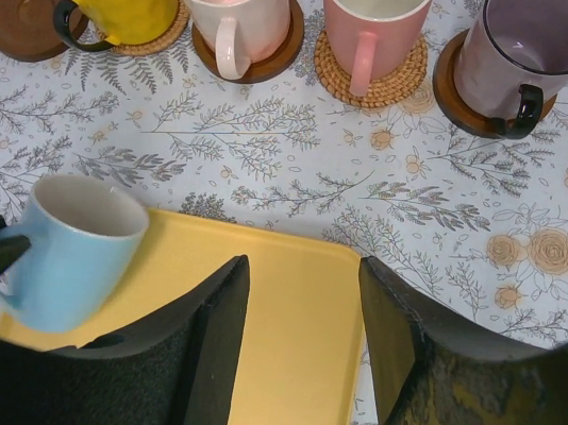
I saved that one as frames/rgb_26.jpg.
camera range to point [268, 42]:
0.37 metres
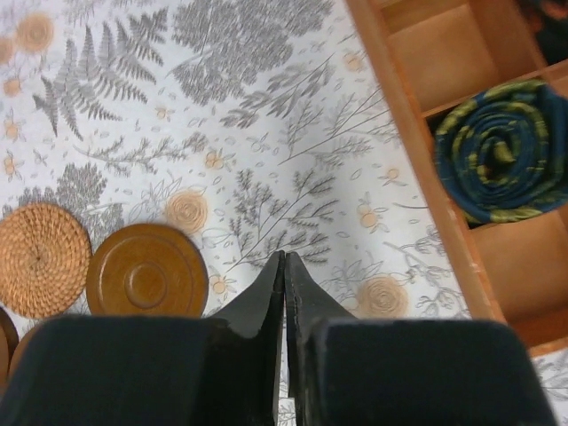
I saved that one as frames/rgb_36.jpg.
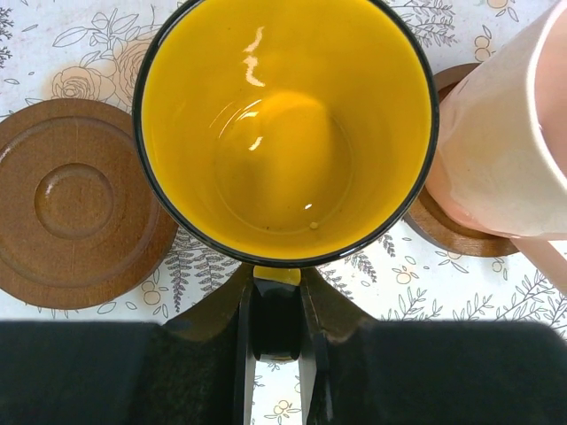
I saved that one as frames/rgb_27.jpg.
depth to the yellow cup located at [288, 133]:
0.17 metres
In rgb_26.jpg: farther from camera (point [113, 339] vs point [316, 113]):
point [316, 113]
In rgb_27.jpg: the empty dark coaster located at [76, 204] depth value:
0.18 metres
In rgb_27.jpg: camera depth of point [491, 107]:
0.12 metres
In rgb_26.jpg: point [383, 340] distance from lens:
0.10 metres
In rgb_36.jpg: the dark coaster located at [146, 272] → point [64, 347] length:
0.29 metres
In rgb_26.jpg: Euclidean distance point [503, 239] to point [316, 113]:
0.20 metres
